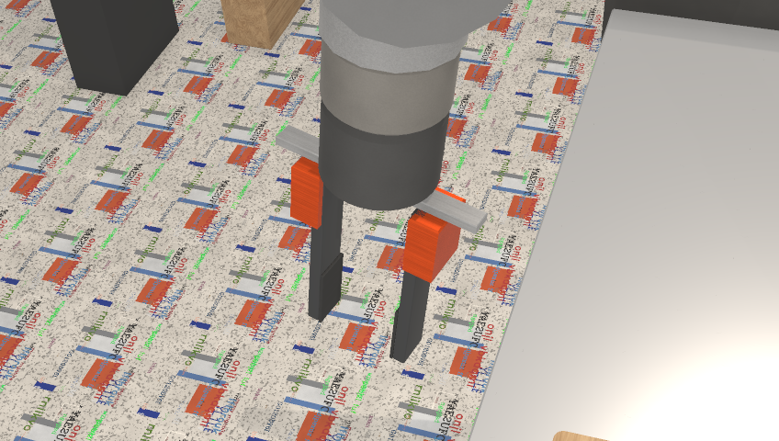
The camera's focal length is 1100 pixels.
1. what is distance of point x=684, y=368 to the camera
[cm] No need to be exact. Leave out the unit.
94
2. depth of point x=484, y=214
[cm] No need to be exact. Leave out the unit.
57
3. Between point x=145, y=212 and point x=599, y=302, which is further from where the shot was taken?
point x=145, y=212
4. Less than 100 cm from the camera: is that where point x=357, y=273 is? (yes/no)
no
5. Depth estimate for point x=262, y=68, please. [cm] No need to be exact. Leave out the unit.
285
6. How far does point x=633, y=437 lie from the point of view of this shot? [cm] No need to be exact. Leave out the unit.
89
